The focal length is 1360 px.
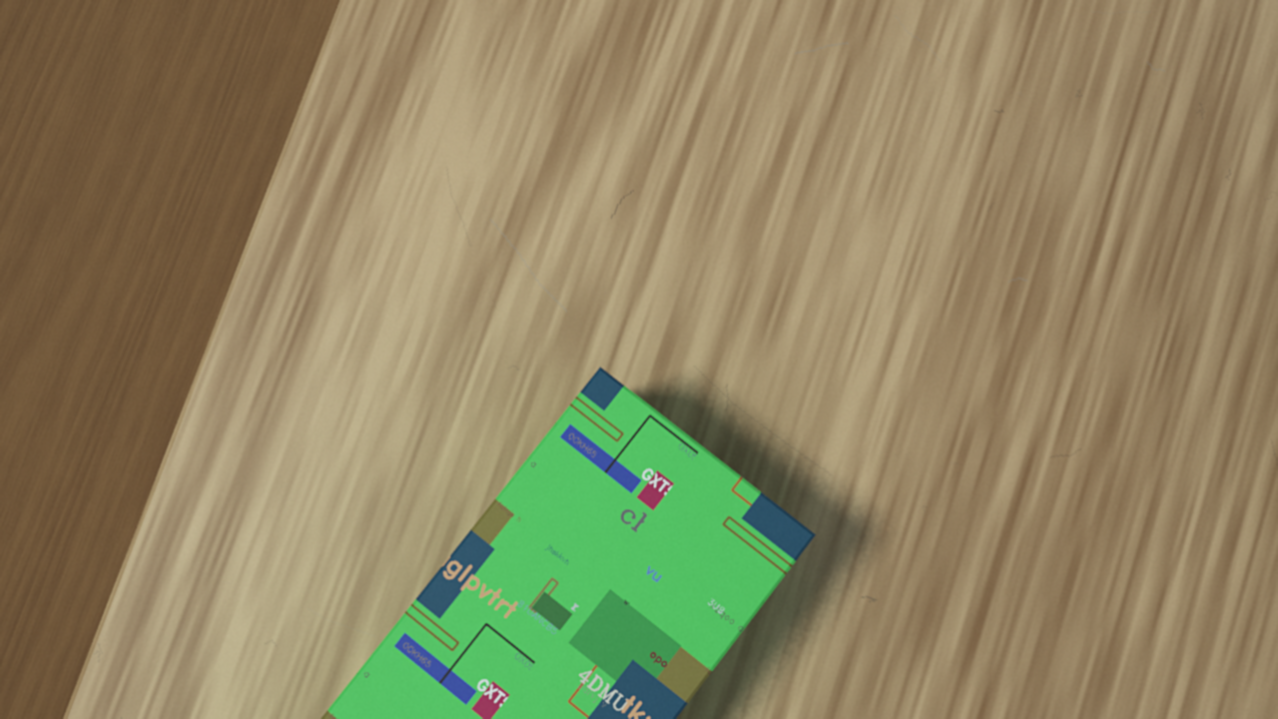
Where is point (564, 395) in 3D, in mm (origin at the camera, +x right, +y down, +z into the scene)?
(-24, 12, 434)

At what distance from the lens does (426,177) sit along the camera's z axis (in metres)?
0.444

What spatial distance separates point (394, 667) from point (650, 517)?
0.077m

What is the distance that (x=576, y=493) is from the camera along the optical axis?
362 mm

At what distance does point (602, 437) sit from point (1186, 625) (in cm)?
20.0

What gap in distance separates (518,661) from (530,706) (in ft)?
0.039

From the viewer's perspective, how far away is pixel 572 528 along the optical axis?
0.360m

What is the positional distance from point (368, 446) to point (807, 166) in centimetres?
16.8

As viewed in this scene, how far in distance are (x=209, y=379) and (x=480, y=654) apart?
0.469ft

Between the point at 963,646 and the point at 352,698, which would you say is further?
the point at 963,646

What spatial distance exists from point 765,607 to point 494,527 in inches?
4.18

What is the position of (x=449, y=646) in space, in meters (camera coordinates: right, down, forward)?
(-0.049, 0.075, 0.356)

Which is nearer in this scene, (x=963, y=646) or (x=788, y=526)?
(x=788, y=526)

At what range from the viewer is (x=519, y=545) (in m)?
0.360

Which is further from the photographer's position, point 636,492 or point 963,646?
point 963,646

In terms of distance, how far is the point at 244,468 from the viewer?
0.431m

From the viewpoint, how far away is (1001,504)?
42.9cm

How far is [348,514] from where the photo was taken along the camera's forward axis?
0.429 metres

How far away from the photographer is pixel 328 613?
42.5 cm

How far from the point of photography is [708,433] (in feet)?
1.419

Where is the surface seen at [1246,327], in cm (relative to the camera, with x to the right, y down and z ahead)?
(19.5, -1.0, 43.7)
